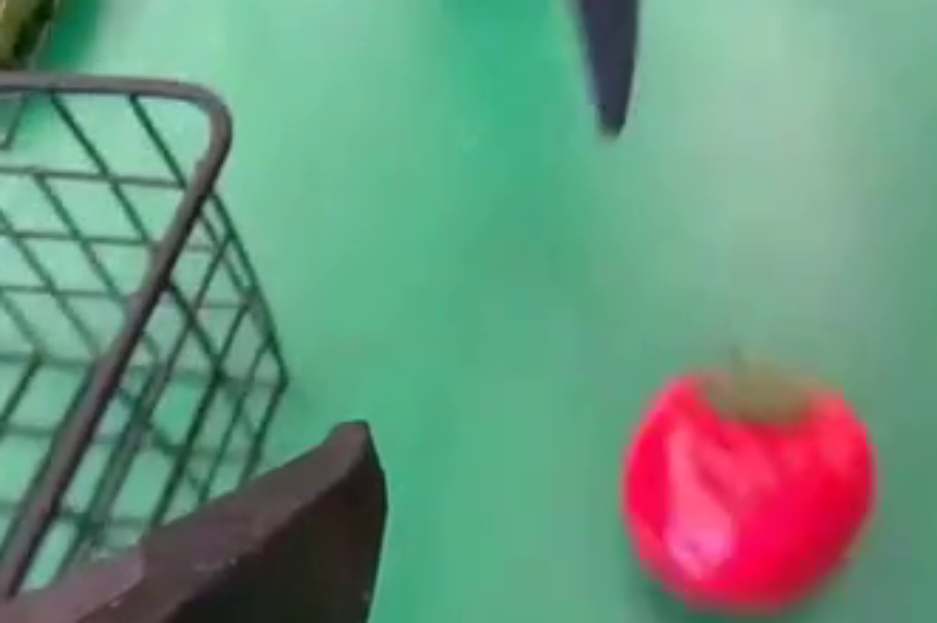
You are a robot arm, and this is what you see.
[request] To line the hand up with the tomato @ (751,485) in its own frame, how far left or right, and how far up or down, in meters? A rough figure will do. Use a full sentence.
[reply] Aligning the claw with the tomato @ (751,485) in the gripper frame takes 0.03 meters to the right and 0.06 meters down.
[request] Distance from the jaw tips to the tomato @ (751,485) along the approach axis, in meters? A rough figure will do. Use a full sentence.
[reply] The forward offset of the tomato @ (751,485) from the gripper's fingertips along the tool axis is 0.10 meters.
